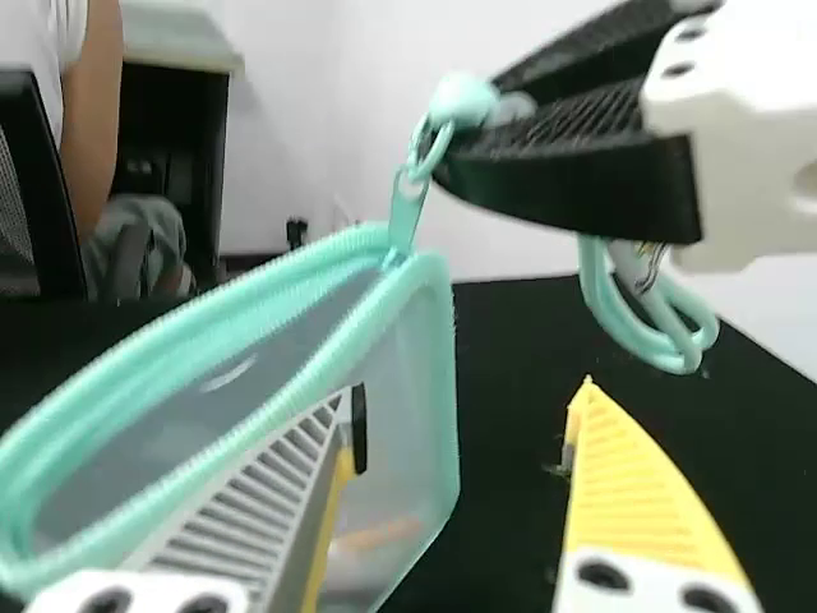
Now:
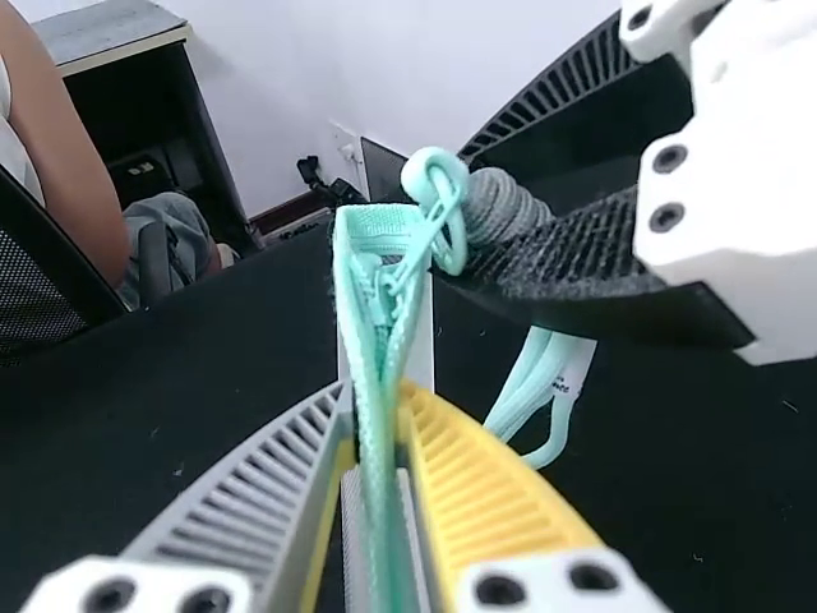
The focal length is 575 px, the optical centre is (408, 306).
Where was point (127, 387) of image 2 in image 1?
[56, 368]
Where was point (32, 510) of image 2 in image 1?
out of view
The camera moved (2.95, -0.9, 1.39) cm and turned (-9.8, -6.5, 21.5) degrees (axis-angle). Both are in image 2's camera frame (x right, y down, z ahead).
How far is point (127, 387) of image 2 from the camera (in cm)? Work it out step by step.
Same point in image 1: (56, 368)
Lens distortion: small
Without the rotation = (56, 368) rotated by (9.8, 6.5, -21.5) degrees = (170, 375)
Shift in x = 170 - 127 = 43 px
Pixels from centre = 170 - 408 = -238 px
Depth = (focal length × move right - pixels from centre × move ahead) / shift = (575 × 2.95 - (-238) × 1.39) / 43 = (1696.25 - (-330.82)) / 43 = 2027.07 / 43 = 47.1 cm
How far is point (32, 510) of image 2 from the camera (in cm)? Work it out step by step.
Same point in image 1: out of view, so can't triangulate
Estimated depth ≈ 40.0 cm
